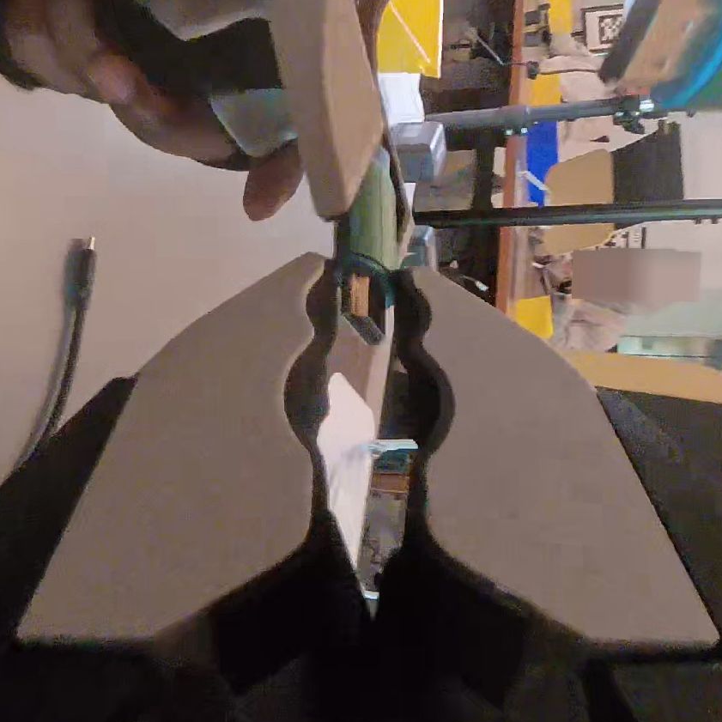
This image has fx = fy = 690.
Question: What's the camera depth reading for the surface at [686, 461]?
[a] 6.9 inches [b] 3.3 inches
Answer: b

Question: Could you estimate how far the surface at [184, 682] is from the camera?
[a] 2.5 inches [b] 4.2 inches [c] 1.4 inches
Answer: a

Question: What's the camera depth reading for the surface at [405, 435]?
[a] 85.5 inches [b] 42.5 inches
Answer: a

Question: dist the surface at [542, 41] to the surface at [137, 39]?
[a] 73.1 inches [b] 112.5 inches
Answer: b

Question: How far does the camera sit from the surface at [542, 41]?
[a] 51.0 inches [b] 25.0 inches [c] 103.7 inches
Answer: c

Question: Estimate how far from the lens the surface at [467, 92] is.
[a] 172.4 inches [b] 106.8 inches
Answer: b

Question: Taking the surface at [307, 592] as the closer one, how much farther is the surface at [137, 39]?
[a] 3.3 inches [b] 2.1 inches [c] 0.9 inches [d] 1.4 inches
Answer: a

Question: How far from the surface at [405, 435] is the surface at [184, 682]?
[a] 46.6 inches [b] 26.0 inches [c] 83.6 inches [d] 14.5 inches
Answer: c

